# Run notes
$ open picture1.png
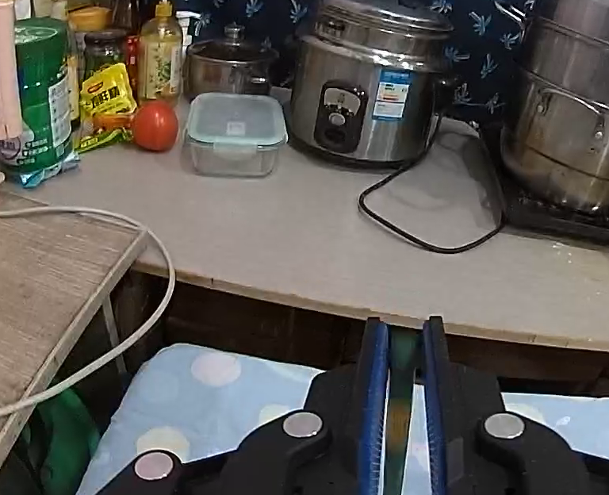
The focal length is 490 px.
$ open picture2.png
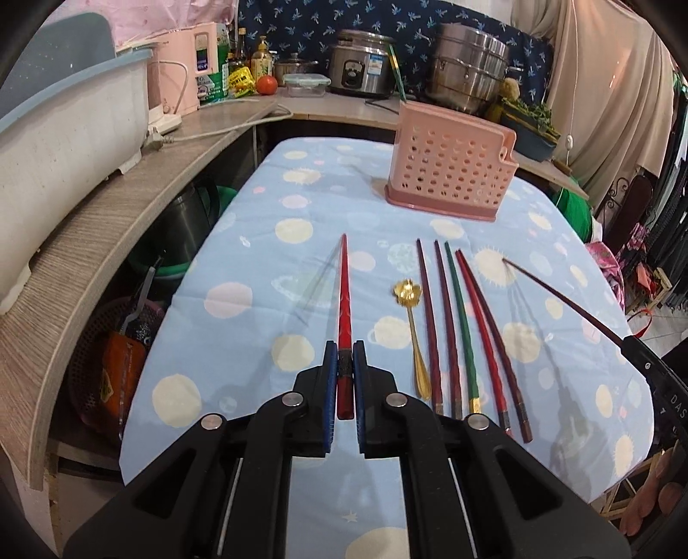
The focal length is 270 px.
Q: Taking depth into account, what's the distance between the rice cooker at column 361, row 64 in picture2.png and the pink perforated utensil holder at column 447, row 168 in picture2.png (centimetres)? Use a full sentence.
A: The rice cooker at column 361, row 64 in picture2.png and the pink perforated utensil holder at column 447, row 168 in picture2.png sit about 65.7 cm from each other.
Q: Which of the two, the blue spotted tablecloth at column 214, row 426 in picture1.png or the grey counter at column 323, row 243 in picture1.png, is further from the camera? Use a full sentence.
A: Of the pair the blue spotted tablecloth at column 214, row 426 in picture1.png and the grey counter at column 323, row 243 in picture1.png, the one farther out is the grey counter.
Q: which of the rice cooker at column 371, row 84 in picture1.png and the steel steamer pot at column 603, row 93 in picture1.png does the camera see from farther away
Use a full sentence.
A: Of the two, the rice cooker at column 371, row 84 in picture1.png and the steel steamer pot at column 603, row 93 in picture1.png, the farther is the rice cooker.
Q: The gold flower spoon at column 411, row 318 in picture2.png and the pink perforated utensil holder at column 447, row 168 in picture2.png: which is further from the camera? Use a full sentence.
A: Depth comparison of the gold flower spoon at column 411, row 318 in picture2.png and the pink perforated utensil holder at column 447, row 168 in picture2.png: the farther is the pink perforated utensil holder.
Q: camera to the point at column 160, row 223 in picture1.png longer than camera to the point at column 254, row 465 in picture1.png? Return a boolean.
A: True
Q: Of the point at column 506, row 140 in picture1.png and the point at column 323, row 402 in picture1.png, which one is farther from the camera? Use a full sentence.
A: Of the point at column 323, row 402 in picture1.png and the point at column 506, row 140 in picture1.png, the one sitting further away is the point at column 506, row 140 in picture1.png.
